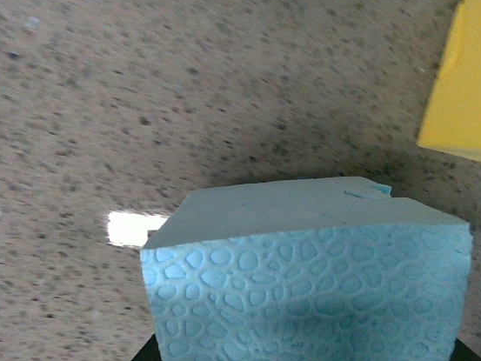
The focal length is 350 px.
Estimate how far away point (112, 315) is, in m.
0.134
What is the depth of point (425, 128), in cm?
11.5
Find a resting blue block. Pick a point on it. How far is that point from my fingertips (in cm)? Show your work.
Where the fingertips would meet: pixel (283, 286), depth ≈ 10.0 cm
Resting blue block: pixel (303, 295), depth ≈ 6.1 cm
Forward = object depth - fingertip depth = 6.1 - 10.0 = -3.9 cm
Right of the fingertips ≈ 0.0 cm
Down from the fingertips ≈ -0.7 cm
Distance = √(forward² + right² + down²) = √((-3.9)² + 0.0² + (-0.7)²) = 4.0 cm
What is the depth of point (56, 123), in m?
0.119
